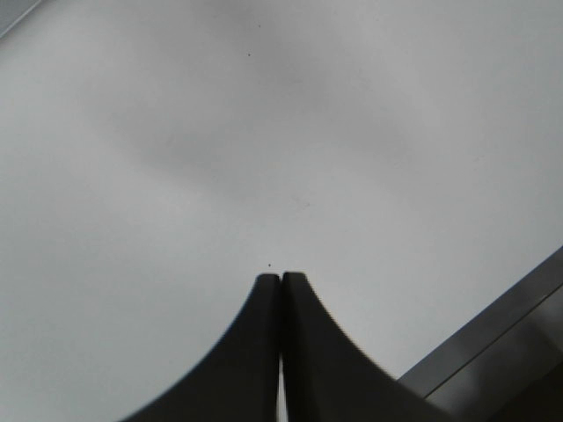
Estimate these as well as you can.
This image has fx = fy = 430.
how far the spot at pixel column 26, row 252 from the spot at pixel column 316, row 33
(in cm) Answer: 21.8 cm
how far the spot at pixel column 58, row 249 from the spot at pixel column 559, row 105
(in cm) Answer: 33.2 cm
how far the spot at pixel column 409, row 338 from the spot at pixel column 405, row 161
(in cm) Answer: 12.6 cm
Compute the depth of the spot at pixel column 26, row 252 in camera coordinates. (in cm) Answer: 26.4 cm
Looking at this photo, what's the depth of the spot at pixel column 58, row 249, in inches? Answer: 10.5 in
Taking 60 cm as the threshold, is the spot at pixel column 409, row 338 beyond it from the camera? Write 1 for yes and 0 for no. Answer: 0
